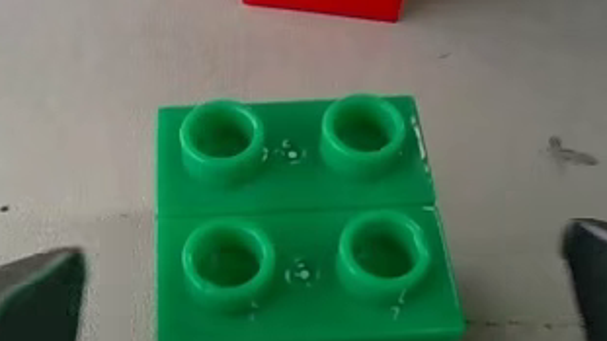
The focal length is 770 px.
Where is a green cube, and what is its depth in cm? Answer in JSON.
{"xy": [309, 320], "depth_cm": 8.3}
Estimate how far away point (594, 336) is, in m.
0.094
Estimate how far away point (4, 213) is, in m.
0.124
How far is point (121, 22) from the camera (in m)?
0.144
